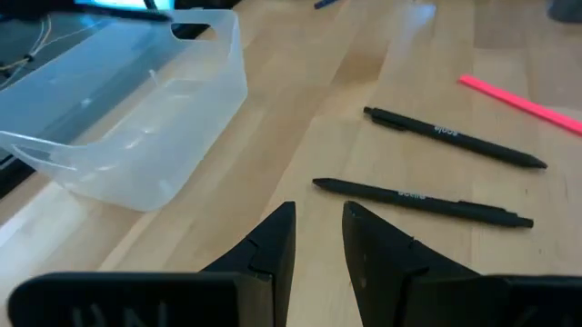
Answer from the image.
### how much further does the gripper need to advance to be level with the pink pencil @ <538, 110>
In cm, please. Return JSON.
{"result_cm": 15.9}

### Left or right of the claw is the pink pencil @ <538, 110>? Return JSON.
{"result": "right"}

